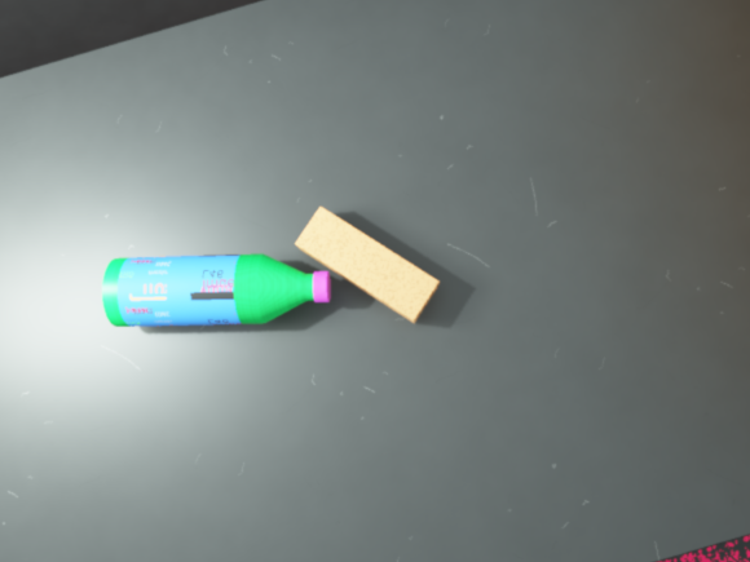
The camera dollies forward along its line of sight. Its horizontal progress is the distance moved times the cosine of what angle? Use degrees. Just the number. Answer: 82
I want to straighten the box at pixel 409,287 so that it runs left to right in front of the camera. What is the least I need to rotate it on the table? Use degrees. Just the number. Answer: 33
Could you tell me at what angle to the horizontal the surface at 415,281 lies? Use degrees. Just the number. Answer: 0
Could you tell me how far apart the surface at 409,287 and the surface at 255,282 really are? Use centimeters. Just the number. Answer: 15
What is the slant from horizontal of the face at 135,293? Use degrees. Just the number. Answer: 10
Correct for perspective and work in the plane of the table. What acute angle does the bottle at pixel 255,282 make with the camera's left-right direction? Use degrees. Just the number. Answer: 1
